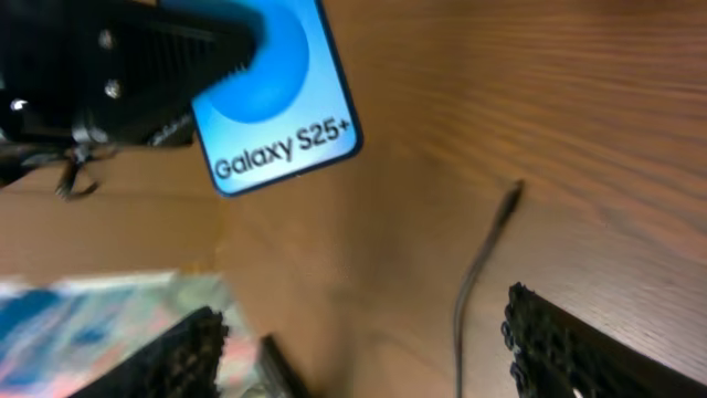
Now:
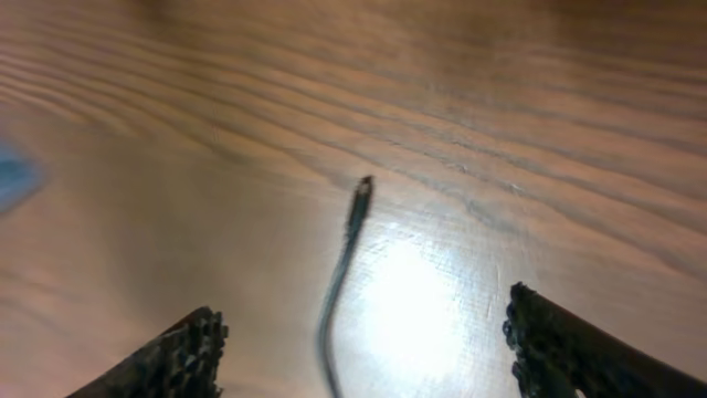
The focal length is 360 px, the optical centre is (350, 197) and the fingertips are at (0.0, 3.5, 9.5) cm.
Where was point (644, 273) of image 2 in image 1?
out of view
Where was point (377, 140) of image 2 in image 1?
[534, 154]
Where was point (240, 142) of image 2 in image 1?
[440, 151]
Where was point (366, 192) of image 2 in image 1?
[516, 193]
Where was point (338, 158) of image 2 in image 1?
[502, 166]
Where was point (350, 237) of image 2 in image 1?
[496, 226]
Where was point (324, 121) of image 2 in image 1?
[498, 139]
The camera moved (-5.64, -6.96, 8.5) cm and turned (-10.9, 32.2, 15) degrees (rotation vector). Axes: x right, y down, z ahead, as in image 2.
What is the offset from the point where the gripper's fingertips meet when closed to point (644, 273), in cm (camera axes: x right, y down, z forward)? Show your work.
Same point in image 1: out of view, so can't triangulate
Depth ≈ 17.2 cm
Right of the camera ≈ 14.3 cm
Down from the camera ≈ 3.7 cm
Offset = (right, down, depth) − fingertips = (14.3, 3.7, 17.2) − (0.0, 3.5, 9.5) = (14.3, 0.2, 7.7) cm
Would closing now pinch that exact spot? no
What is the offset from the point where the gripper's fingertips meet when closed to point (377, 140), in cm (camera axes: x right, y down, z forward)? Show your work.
Same point in image 1: (534, 154)
Lens distortion: small
Corrected for the turn = (534, 154) rotated by (10.9, -32.2, -15) degrees = (297, 71)
Disparity in x = 297 − 377 = -80 px
Pixels from centre = 297 − 350 = -53 px
Depth = (focal length × move right − pixels from centre × move ahead) ÷ disparity = (360 × (-5.64) − (-53) × 8.5) ÷ (-80) = (-2030.4 − (-450.5)) ÷ (-80) = -1579.9 ÷ (-80) = 19.7 cm
Right of the camera = (x − centre x) × depth ÷ focal length = (377 − 350) × 19.7 ÷ 360 = 1.5 cm
Down from the camera = (y − centre y) × depth ÷ focal length = (140 − 197) × 19.7 ÷ 360 = -3.1 cm
Offset = (right, down, depth) − fingertips = (1.5, -3.1, 19.7) − (0.0, 3.5, 9.5) = (1.5, -6.6, 10.2) cm
Would closing now pinch that exact spot? no
